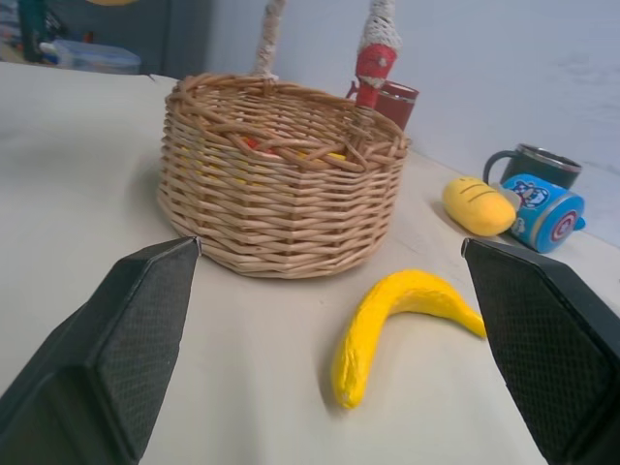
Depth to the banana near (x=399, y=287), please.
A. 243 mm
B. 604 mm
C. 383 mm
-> A
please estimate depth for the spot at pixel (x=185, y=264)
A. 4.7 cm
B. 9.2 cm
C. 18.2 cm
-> B
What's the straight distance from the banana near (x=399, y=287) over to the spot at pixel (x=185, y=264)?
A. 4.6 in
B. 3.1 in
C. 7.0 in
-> C
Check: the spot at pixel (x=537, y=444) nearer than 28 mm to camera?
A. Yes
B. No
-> B
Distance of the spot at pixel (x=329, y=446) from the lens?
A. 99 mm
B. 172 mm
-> B
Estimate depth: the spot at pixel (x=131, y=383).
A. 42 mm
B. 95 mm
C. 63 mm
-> C
